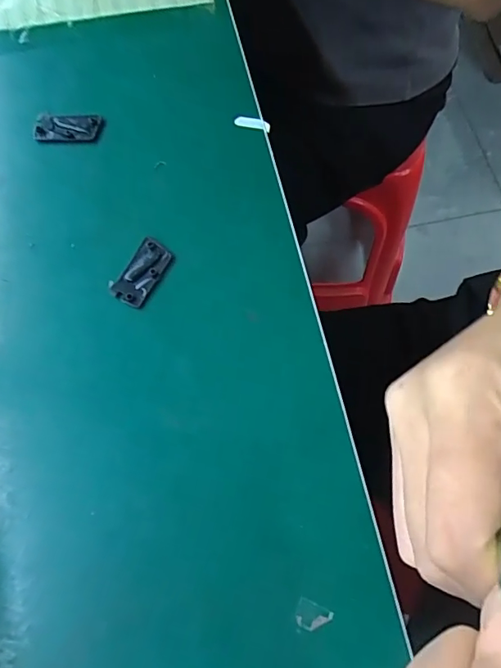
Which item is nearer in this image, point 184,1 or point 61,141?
point 61,141

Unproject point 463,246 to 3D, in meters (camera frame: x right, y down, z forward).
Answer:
(0.476, -0.195, 1.097)

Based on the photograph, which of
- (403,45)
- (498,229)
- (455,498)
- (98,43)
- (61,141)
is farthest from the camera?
(498,229)

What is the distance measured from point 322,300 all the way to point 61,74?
2.260 ft

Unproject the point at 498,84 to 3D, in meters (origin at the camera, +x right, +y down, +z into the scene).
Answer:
(0.629, -0.631, 1.243)

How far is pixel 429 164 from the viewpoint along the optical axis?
3.638 ft

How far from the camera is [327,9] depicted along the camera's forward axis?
41.9 cm

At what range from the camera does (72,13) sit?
29.3cm

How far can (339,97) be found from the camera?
484mm

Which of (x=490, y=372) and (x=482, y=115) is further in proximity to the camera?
(x=482, y=115)

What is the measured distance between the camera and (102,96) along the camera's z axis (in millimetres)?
272

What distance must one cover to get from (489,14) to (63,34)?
0.832 feet

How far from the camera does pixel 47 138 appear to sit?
0.852 ft

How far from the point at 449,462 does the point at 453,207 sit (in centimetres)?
111.4

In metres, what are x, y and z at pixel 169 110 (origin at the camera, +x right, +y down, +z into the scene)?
(-0.045, -0.125, 0.273)

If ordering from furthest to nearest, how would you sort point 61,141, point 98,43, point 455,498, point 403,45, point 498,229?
1. point 498,229
2. point 403,45
3. point 98,43
4. point 61,141
5. point 455,498

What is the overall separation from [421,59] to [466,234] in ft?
2.37

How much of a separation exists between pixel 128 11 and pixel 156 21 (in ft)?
0.06

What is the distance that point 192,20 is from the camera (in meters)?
0.30

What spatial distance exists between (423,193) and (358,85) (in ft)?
2.28

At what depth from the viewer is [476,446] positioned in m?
0.13

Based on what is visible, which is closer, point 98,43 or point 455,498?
point 455,498

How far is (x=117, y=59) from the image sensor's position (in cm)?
28.4
